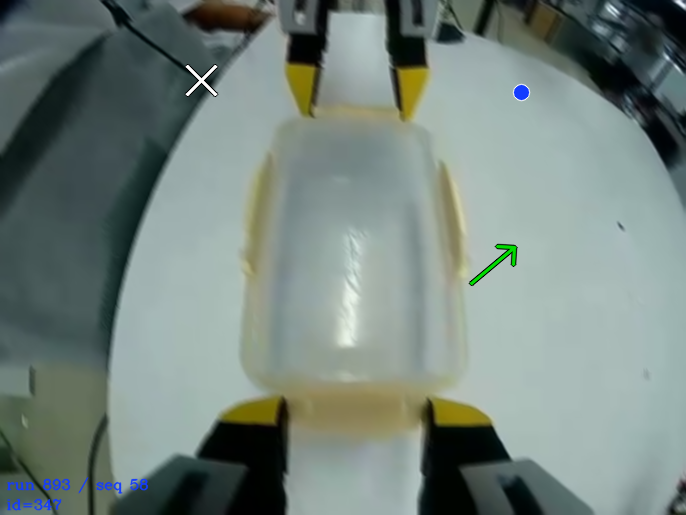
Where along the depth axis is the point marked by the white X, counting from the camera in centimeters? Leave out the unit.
30.9

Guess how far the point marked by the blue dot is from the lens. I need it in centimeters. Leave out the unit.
33.3

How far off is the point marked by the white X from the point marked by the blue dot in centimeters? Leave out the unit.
50.7

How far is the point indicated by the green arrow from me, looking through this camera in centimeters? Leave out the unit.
22.1

